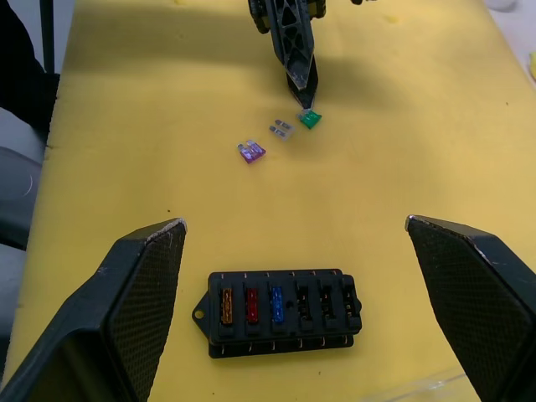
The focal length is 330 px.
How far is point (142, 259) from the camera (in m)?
0.070
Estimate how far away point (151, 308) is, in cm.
7.4
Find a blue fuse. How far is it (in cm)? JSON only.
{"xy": [276, 291], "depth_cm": 20.0}
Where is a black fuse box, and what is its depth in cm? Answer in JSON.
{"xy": [254, 311], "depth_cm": 19.1}
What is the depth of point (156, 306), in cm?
7.7
